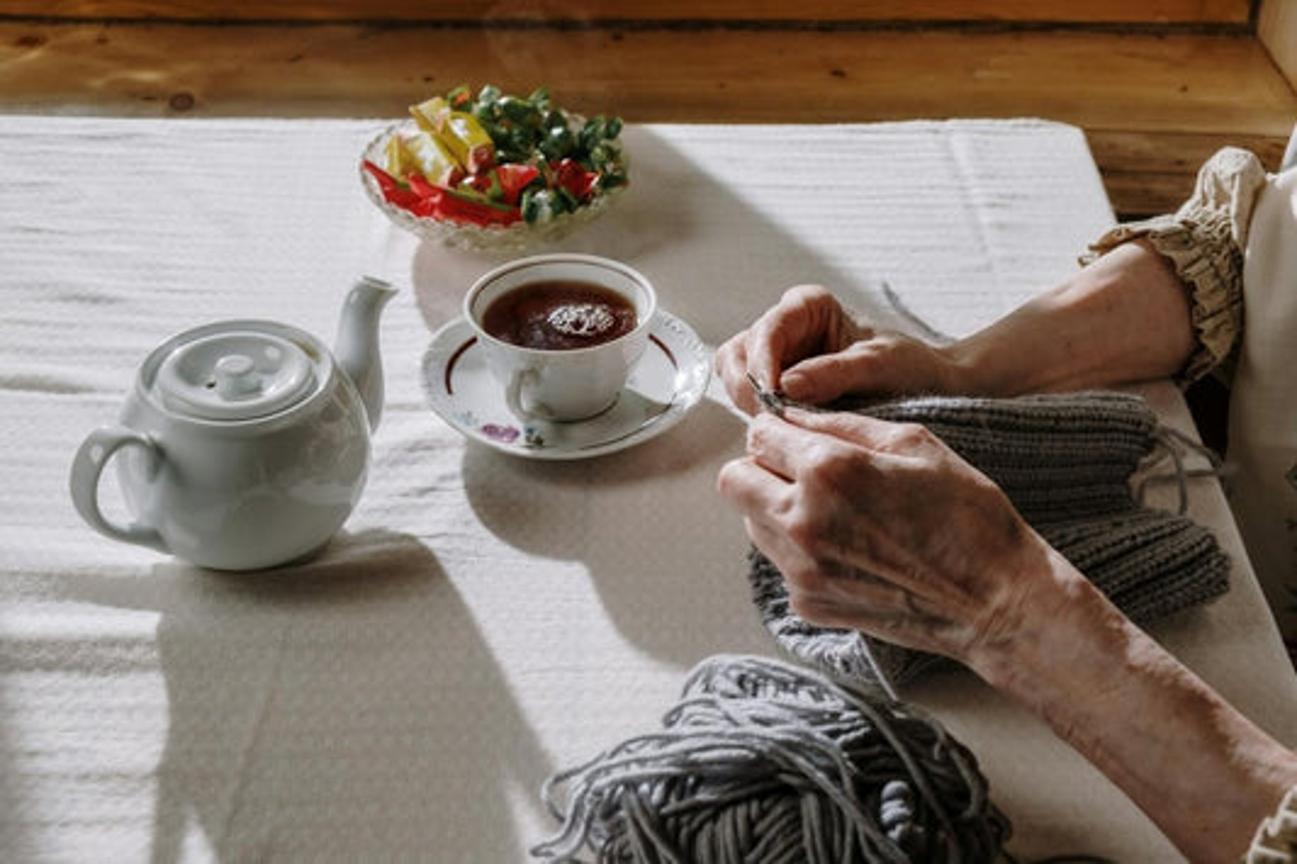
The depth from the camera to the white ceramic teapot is 103 cm.
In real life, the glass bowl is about 14 cm long.
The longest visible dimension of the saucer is 15 cm.
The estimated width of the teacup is 9 cm.
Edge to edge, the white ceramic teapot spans 16 cm.
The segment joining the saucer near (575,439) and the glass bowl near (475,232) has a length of 19 cm.
